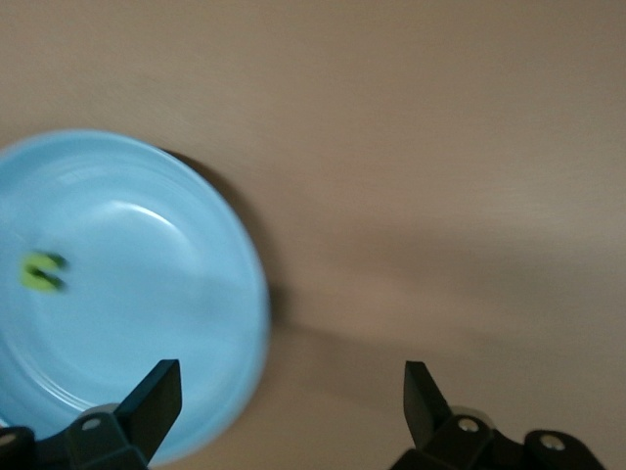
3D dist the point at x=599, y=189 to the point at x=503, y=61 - 93 mm
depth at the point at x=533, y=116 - 215 mm
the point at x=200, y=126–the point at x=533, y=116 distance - 194 mm
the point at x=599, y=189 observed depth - 218 mm
